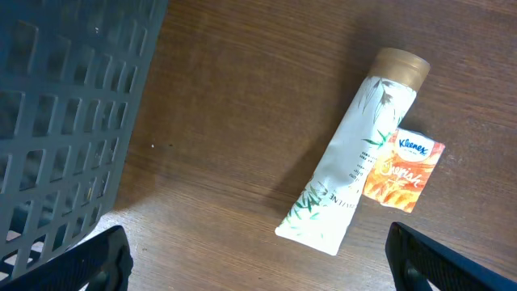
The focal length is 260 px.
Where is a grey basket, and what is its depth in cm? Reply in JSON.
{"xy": [77, 44], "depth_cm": 17.3}
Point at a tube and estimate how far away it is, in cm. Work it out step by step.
Pixel: (315, 223)
Endpoints: (304, 244), (402, 51)
Apparent size = √((402 − 304)² + (244 − 51)²) = 216 px
True size ≈ 20.7 cm
Depth = focal length × true size / apparent size = 260 × 20.7 / 216 = 24.9 cm
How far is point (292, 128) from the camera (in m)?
0.290
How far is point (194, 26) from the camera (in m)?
0.293
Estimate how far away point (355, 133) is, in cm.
25.3
